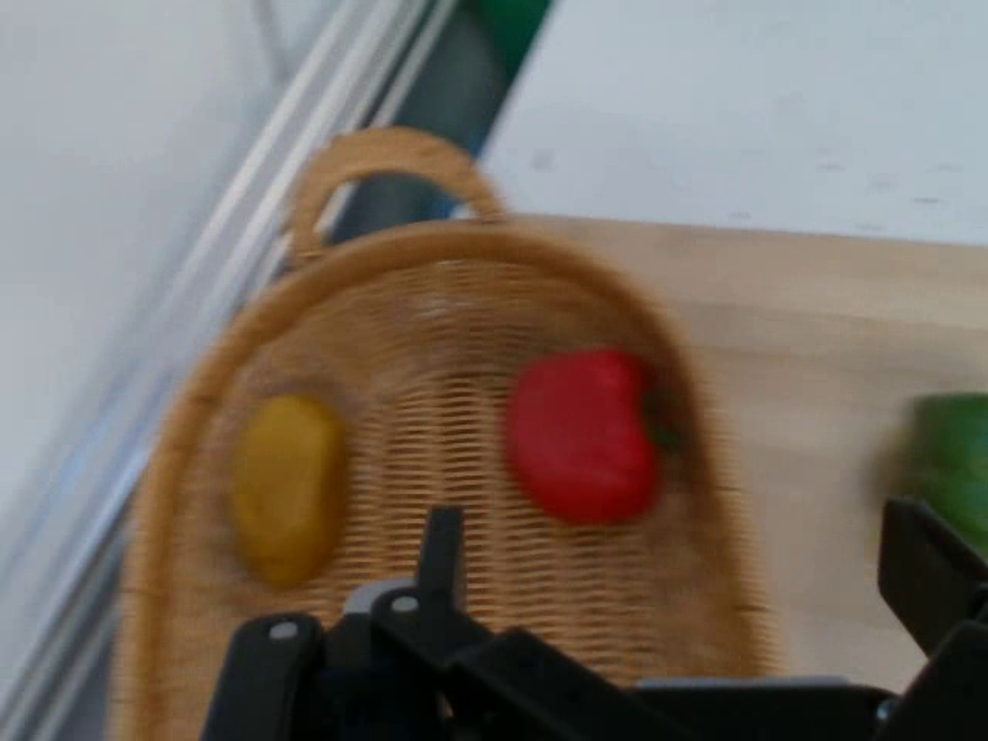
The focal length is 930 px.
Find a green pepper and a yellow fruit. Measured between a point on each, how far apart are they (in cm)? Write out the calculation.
Green pepper: pixel (945, 477), depth ≈ 34.4 cm
Yellow fruit: pixel (289, 466), depth ≈ 42.1 cm
Gap across the image ≈ 25.7 cm
Depth gap = 42.1 − 34.4 = 7.7 cm
Distance = √(gap across the image² + depth gap²) = √(25.7² + 7.7²) = 26.8 cm
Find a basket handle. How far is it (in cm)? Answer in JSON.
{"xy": [399, 150], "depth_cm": 41.5}
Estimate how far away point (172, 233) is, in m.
0.63
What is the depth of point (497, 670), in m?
0.11
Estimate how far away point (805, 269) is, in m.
0.48
